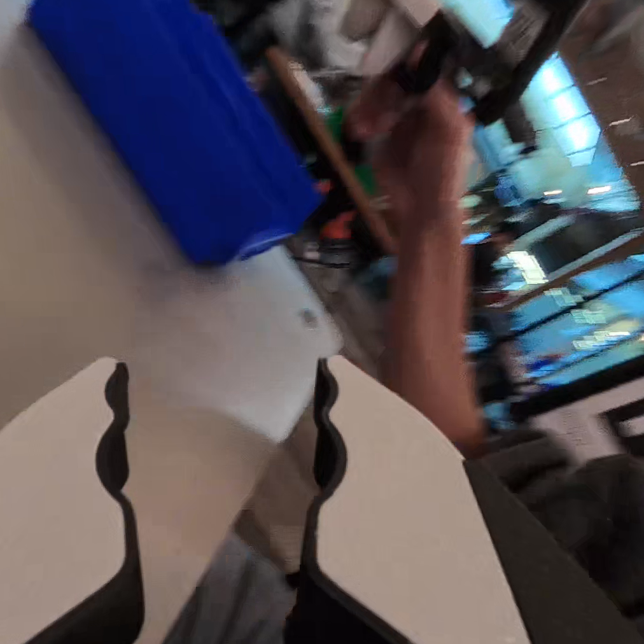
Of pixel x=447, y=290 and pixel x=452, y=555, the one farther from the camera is pixel x=447, y=290.
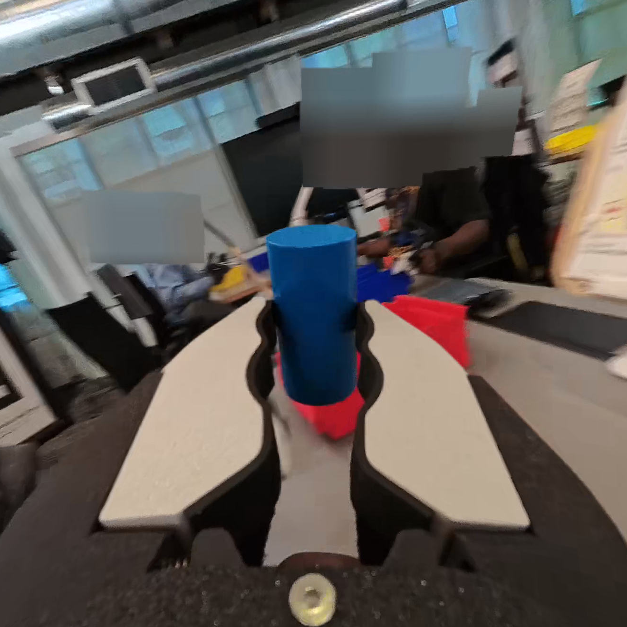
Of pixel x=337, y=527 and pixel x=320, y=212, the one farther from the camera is pixel x=320, y=212.
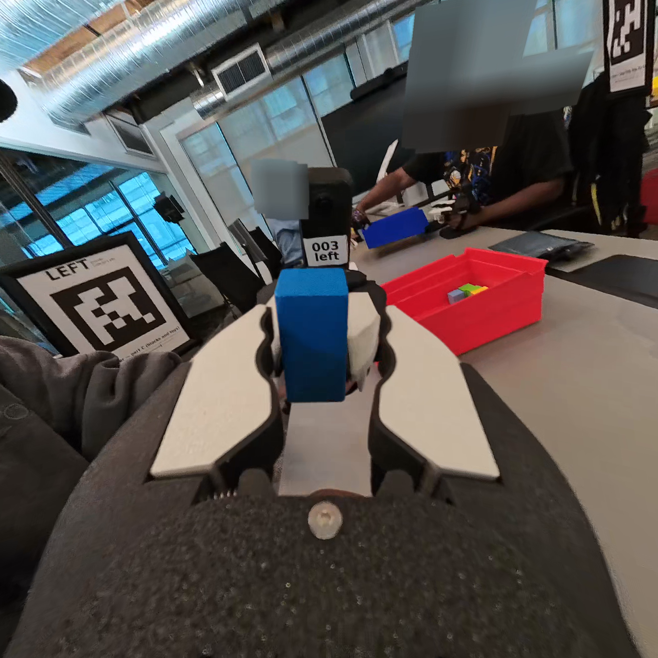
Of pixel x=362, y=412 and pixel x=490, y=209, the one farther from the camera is pixel x=490, y=209.
